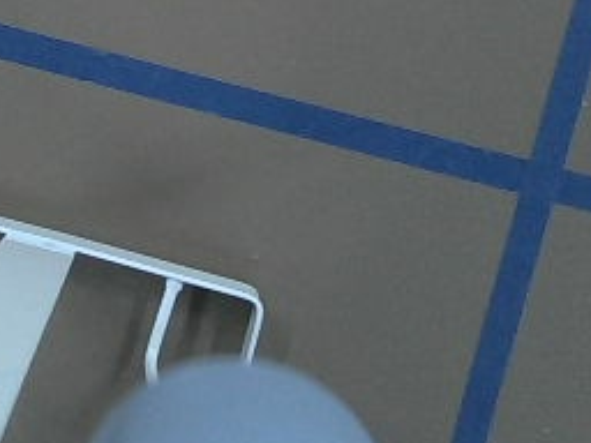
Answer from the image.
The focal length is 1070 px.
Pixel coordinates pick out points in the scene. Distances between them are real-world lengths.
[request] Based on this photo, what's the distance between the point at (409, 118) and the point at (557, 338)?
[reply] 7.7 cm
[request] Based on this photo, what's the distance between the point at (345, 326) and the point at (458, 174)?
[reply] 5.5 cm
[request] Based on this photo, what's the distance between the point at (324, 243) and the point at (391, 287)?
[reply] 2.3 cm
